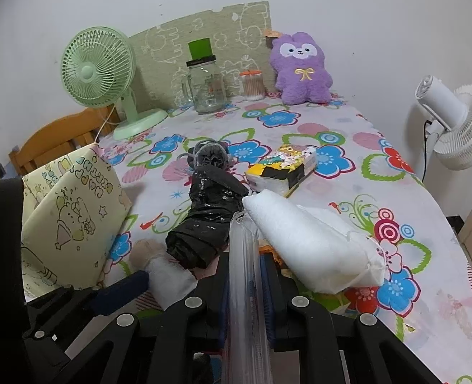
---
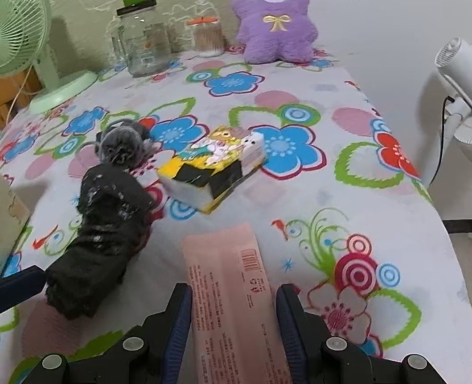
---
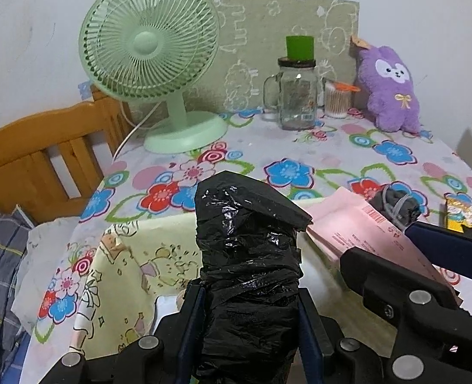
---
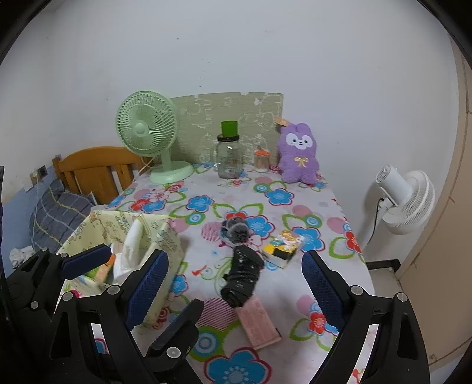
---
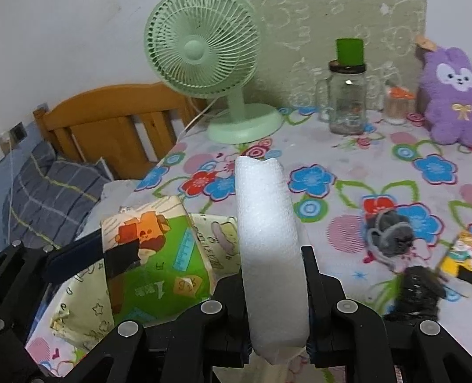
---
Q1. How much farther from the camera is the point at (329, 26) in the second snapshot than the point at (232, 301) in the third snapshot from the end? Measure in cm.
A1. 39.2 cm

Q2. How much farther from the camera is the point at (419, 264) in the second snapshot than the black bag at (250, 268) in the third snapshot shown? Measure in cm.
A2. 3.9 cm

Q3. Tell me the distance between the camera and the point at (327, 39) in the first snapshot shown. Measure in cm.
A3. 47.3 cm

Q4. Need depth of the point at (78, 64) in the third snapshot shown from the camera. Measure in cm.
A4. 51.2 cm

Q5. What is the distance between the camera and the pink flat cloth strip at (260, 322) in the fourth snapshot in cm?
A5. 21.4 cm

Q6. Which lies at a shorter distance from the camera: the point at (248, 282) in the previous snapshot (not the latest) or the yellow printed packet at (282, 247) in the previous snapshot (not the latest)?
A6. the point at (248, 282) in the previous snapshot (not the latest)

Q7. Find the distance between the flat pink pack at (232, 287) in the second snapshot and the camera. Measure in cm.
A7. 11.9 cm

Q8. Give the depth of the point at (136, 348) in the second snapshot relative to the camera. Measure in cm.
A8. 7.0 cm

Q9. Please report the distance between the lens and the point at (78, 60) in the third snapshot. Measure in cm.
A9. 50.7 cm

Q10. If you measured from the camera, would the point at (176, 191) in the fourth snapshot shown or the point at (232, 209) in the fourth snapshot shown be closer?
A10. the point at (232, 209) in the fourth snapshot shown

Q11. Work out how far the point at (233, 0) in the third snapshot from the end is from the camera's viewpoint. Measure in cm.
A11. 46.9 cm

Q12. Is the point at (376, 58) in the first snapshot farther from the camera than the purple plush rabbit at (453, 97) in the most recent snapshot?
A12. yes

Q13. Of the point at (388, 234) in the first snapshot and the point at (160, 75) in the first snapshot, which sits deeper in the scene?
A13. the point at (160, 75) in the first snapshot

